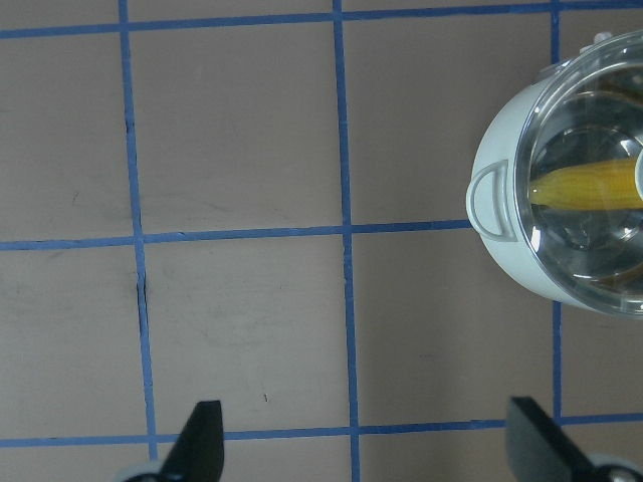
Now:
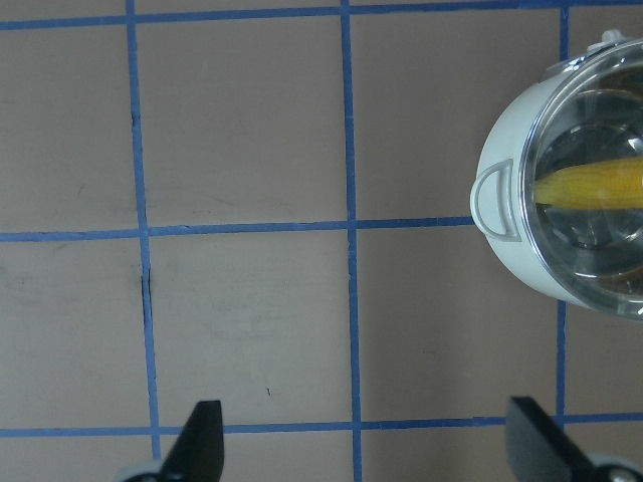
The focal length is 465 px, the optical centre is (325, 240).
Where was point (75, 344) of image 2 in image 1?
[71, 353]
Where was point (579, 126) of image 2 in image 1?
[572, 128]
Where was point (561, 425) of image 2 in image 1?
[559, 426]
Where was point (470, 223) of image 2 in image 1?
[465, 226]
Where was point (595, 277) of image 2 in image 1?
[590, 278]
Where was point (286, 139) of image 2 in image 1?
[281, 144]
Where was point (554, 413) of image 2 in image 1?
[551, 415]
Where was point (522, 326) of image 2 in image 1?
[519, 328]
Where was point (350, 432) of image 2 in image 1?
[348, 437]
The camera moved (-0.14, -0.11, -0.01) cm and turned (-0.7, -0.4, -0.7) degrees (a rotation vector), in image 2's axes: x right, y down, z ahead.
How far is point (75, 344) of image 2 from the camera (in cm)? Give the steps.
Match in image 1: (71, 353)
Lens distortion: small
Corrected for the turn = (71, 353) rotated by (0.7, 0.4, 0.7) degrees = (75, 344)
Disparity in x = 75 - 75 = 0 px, too small to triangulate
Depth ~ 54.7 cm
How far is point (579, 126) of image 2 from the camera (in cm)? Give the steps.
Match in image 1: (572, 128)
Lens distortion: small
Corrected for the turn = (572, 128) rotated by (0.7, 0.4, 0.7) degrees = (578, 125)
Disparity in x = 578 - 579 = -1 px, too small to triangulate
Depth ~ 47.8 cm
